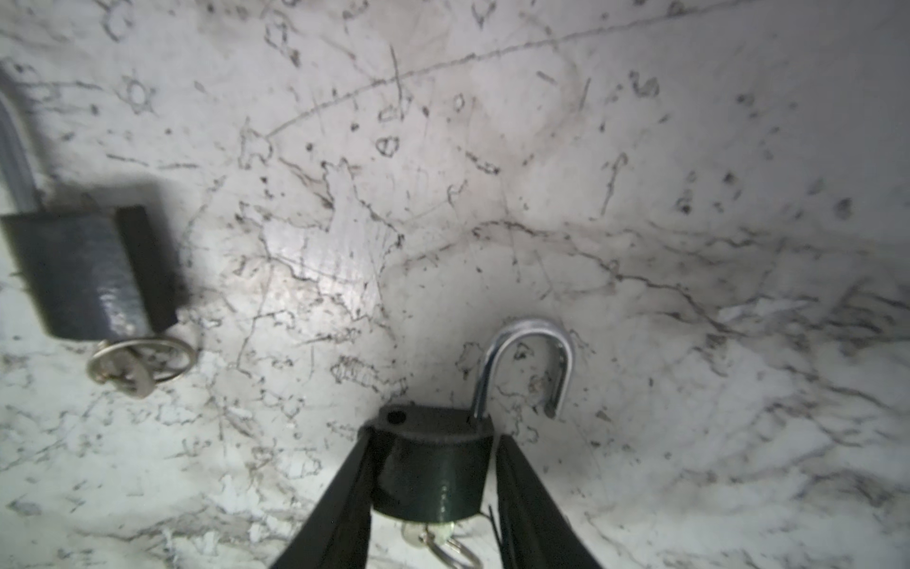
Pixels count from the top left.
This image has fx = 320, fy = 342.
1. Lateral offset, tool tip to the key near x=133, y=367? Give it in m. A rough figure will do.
left by 0.08 metres
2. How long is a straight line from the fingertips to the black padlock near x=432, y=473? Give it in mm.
approx. 14 millimetres
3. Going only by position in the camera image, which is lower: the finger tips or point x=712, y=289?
the finger tips
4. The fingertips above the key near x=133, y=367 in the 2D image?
no
